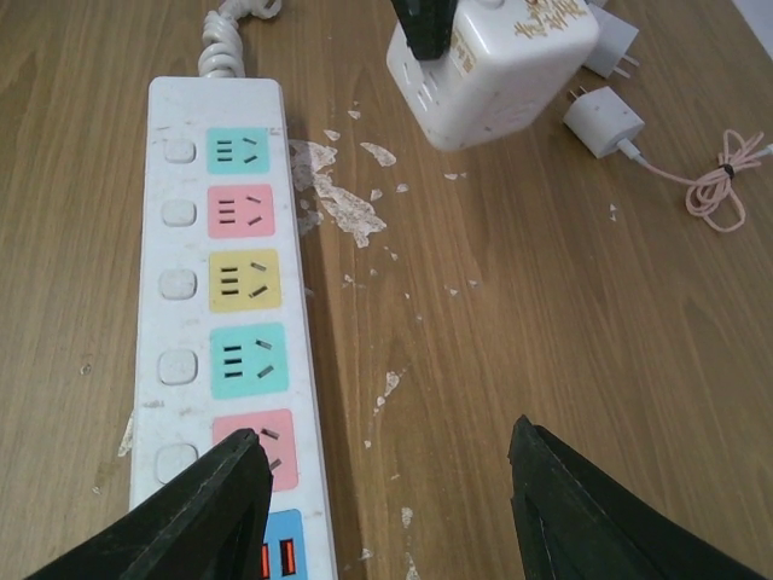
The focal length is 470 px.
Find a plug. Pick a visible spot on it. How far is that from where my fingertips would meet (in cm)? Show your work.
Where the fingertips would meet: pixel (390, 454), depth ~ 9.6 cm
Plug: pixel (489, 67), depth ~ 16.1 cm
Ahead = object depth - fingertip depth = 16.1 - 9.6 = 6.5 cm
Right of the fingertips ~ 3.4 cm
Down from the fingertips ~ -11.0 cm
Total distance = sqrt(ahead**2 + right**2 + down**2) = sqrt(6.5**2 + 3.4**2 + (-11.0)**2) = 13.2 cm
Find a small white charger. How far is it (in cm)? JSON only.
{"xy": [604, 121], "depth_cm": 34.9}
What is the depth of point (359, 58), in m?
0.369
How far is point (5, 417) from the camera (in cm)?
21.6
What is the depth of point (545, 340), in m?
0.286
